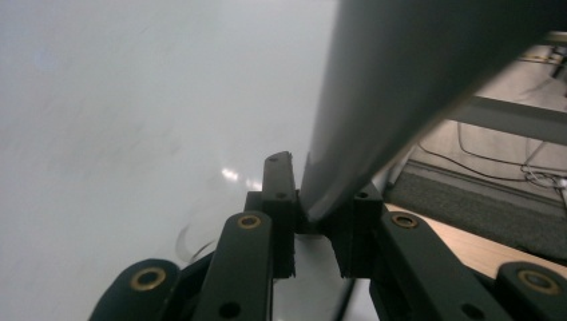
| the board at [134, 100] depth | 17.3 cm. |
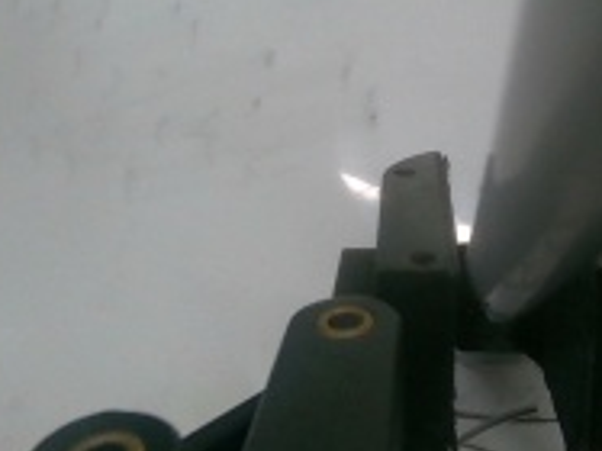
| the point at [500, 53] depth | 12.6 cm. |
